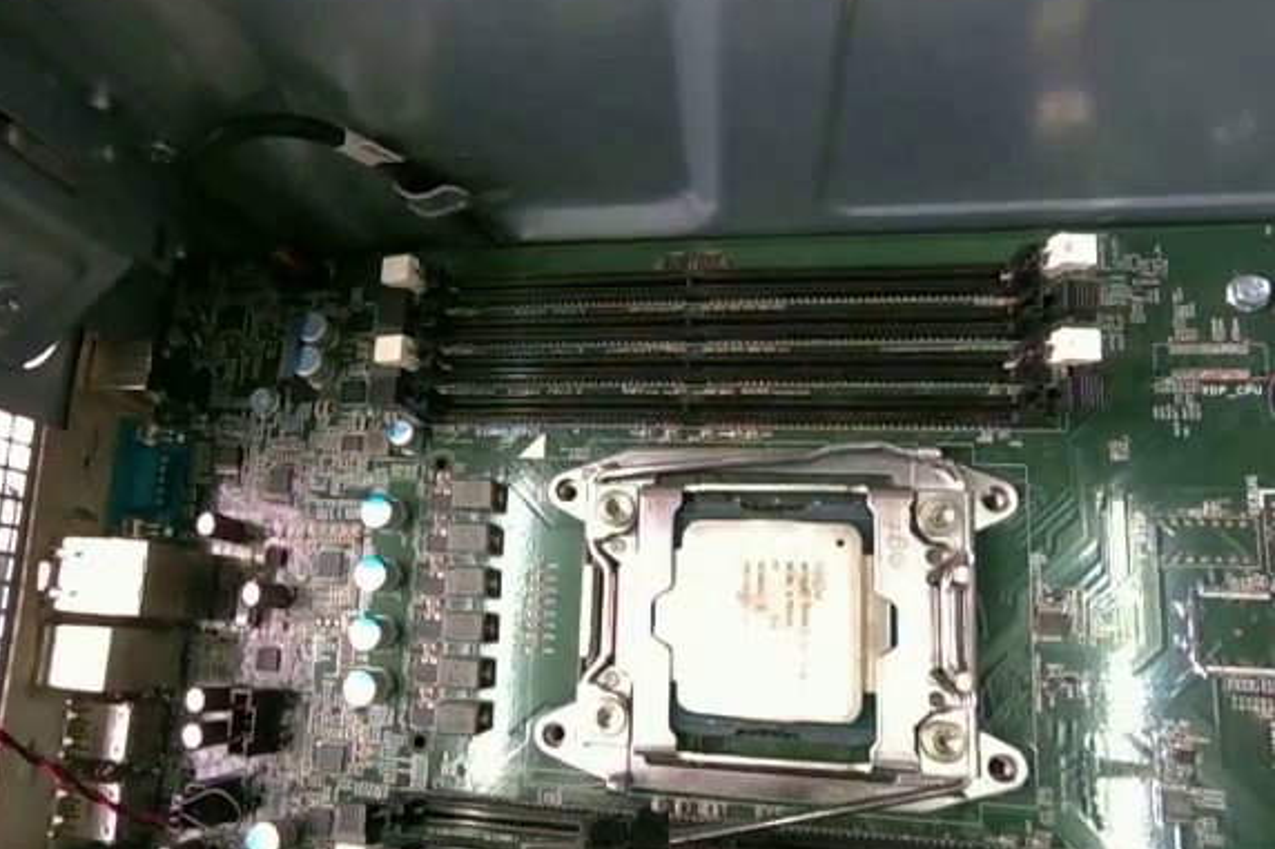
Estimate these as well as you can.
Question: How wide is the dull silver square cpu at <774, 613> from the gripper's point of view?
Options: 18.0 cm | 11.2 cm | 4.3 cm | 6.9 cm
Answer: 4.3 cm

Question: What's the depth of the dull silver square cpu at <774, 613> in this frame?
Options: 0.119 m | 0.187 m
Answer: 0.187 m

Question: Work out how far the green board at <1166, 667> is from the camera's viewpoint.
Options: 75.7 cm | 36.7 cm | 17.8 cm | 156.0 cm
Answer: 17.8 cm

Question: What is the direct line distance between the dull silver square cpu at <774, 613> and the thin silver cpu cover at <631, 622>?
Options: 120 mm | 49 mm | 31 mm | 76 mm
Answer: 31 mm

